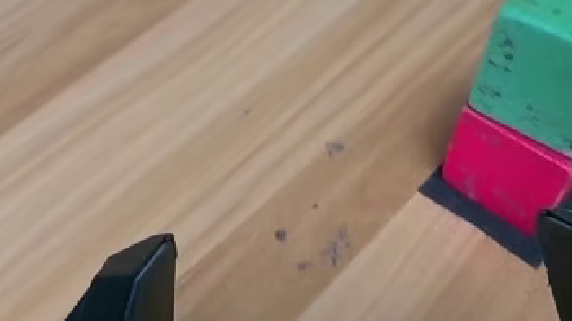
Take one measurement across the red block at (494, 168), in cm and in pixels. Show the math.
True size ≈ 3.9 cm
Opposite edges: (451, 148), (563, 200)
Apparent size = √((563 - 451)² + (200 - 148)²) = 123 px
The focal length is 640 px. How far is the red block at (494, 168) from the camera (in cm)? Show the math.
Distance = focal length · true size / apparent size = 640 · 3.9 / 123 = 20.3 cm
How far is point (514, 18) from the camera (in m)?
0.167
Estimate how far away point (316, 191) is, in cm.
23.4
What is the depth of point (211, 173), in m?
0.239
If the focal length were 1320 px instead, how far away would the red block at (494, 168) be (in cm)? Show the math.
Distance = focal length · true size / apparent size = 1320 · 3.9 / 123 = 41.9 cm
